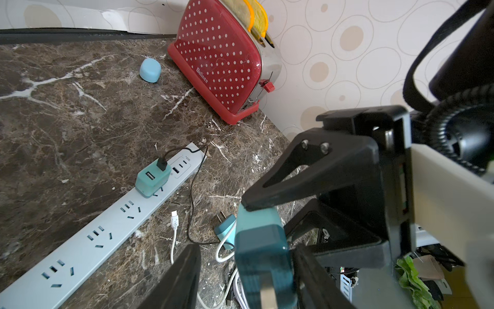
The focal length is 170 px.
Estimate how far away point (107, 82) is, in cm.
35.2
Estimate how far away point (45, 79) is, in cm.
29.0
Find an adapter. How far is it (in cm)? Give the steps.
Pixel: (263, 257)
Edge pixels: (235, 261), (290, 254)
Size in the image = √((290 − 235)² + (261 − 254)²) = 55 px
True size ≈ 2.7 cm
Depth = focal length × true size ÷ size in the image = 170 × 2.7 ÷ 55 = 8.3 cm
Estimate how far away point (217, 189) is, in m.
0.373
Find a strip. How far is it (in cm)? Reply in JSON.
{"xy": [107, 230], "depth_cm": 21.7}
